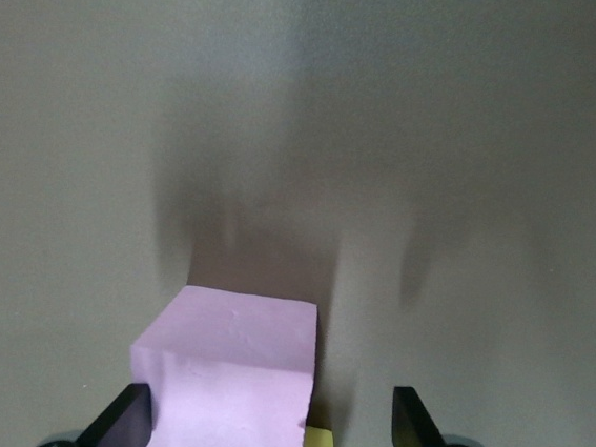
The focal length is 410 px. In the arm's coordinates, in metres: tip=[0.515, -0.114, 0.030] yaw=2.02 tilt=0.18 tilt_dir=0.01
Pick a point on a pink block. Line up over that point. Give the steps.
Pink block: pixel (224, 359)
Going straight down, the gripper lands at: (273, 406)
Error right in the picture ≈ -0.013 m
Error up in the picture ≈ 0.032 m
Picture right, in the arm's axes = (cos(yaw), sin(yaw)) = (cos(2.02), sin(2.02)) = (-0.434, 0.901)
Picture up, in the arm's axes = (-sin(yaw), cos(yaw)) = (-0.901, -0.434)
Move = error right × picture right + error up × picture up = -0.013 × (-0.434, 0.901) + 0.032 × (-0.901, -0.434) = (-0.023, -0.026) m
Goal = tip + move = (0.515, -0.114) + (-0.023, -0.026) = (0.492, -0.140) m
Length of the move = √((-0.023)² + (-0.026)²) = 0.035 m
Lined up before the move (within 0.02 m)? 0.035 ≥ 0.02, so no
